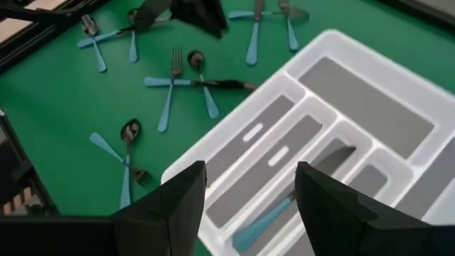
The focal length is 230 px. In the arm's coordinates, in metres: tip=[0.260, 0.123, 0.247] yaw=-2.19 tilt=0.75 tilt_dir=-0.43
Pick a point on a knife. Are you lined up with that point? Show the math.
Knife: at (266, 216)
Where the gripper would land, going straight down: (265, 202)
Error right in the picture ≈ 0.002 m
Error up in the picture ≈ -0.020 m
Picture right, in the arm's axes = (cos(yaw), sin(yaw)) = (cos(-2.19), sin(-2.19)) = (-0.580, -0.814)
Picture up, in the arm's axes = (-sin(yaw), cos(yaw)) = (0.814, -0.580)
Move = error right × picture right + error up × picture up = 0.002 × (-0.580, -0.814) + (-0.020) × (0.814, -0.580) = (-0.017, 0.010) m
Target = tip + move = (0.260, 0.123) + (-0.017, 0.010) = (0.243, 0.133) m
Length of the move = √((-0.017)² + 0.010²) = 0.01972 m
Lined up (within 0.02 m)? 0.01972 < 0.02, so yes
